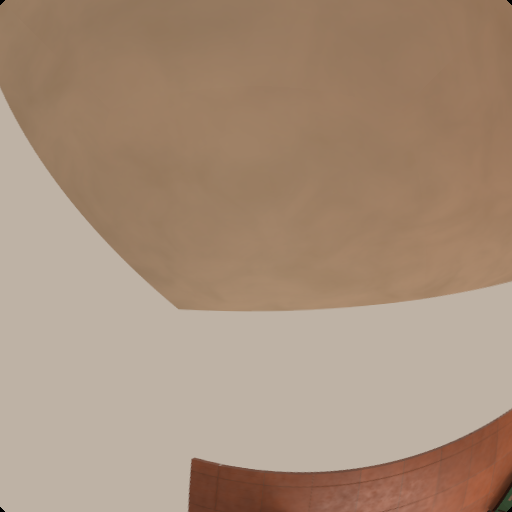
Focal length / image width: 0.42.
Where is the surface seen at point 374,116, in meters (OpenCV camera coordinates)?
(0.319, -0.375, 0.435)

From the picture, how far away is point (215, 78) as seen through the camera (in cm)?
40.0

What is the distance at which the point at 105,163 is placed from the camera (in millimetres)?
598

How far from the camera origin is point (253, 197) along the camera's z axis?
0.719 metres

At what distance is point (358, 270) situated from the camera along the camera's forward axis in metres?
1.033

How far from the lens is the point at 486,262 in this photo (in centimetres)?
86.4

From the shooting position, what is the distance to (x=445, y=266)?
943 mm

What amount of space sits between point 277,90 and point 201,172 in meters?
0.347

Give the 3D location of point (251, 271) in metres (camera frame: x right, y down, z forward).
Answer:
(-0.023, 0.079, 1.107)

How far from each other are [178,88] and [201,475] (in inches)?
76.69

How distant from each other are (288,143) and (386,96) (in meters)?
0.314

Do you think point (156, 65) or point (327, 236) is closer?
point (156, 65)

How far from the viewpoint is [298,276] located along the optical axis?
111.5cm

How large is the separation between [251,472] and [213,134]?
1725 millimetres

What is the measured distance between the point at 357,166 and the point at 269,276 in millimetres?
720

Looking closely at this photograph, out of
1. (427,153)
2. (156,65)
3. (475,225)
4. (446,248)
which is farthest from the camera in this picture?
(446,248)

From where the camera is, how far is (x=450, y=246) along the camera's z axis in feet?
2.632

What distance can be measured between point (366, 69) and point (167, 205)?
789mm

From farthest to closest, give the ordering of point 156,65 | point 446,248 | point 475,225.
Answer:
point 446,248, point 475,225, point 156,65

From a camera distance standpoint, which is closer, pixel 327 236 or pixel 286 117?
pixel 286 117

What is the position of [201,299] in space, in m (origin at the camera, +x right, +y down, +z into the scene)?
(-0.382, 0.305, 1.462)

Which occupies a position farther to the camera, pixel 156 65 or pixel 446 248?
pixel 446 248

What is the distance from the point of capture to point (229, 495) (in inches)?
29.85
